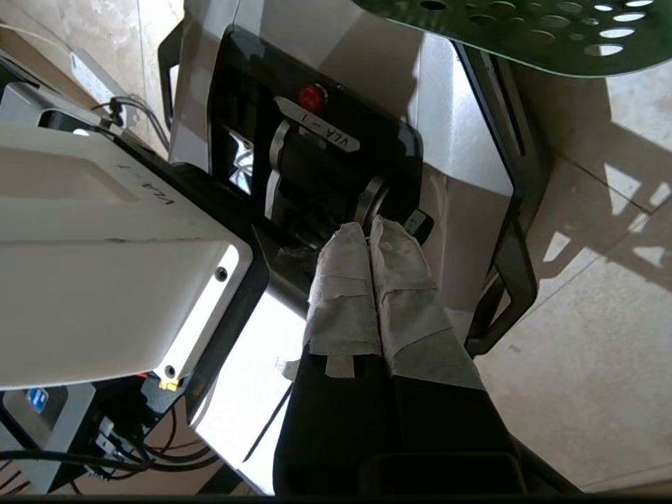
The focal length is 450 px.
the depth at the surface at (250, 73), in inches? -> 19.8 inches
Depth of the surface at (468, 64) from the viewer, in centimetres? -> 35.2 centimetres
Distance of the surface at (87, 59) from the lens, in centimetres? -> 118.6 centimetres
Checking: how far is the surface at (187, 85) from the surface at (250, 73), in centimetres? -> 12.6 centimetres
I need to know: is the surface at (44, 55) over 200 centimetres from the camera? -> no
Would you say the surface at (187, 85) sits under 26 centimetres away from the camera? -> no
